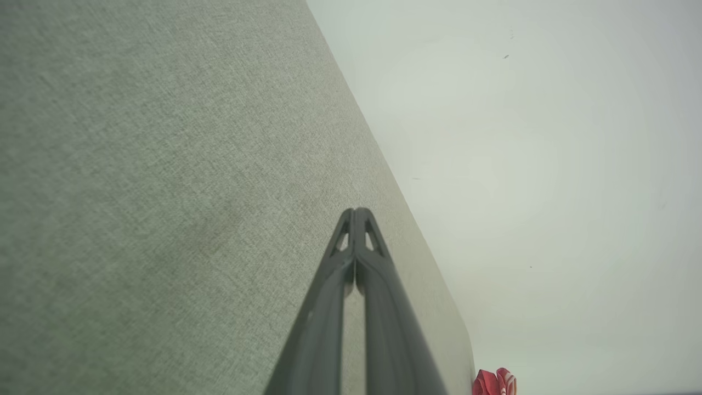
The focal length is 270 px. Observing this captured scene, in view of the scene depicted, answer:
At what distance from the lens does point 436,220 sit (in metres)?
0.694

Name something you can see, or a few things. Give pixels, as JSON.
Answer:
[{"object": "garment", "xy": [495, 383]}]

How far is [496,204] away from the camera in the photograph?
63.9 cm

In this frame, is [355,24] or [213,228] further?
[355,24]

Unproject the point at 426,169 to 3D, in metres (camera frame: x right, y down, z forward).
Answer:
(0.177, -0.093, 0.630)

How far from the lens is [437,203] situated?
66.8 cm

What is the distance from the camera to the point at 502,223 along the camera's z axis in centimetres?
66.2

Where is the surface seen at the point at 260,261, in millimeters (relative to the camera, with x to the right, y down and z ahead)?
(-59, 34, 170)

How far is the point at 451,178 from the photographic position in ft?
2.062

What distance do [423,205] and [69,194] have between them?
0.650 meters

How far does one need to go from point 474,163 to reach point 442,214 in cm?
15.1

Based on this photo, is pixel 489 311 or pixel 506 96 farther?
pixel 489 311

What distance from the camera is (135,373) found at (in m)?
0.104

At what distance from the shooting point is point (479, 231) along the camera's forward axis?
26.96 inches

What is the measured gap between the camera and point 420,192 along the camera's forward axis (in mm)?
662

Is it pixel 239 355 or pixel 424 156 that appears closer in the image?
pixel 239 355

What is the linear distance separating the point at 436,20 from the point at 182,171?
526 mm
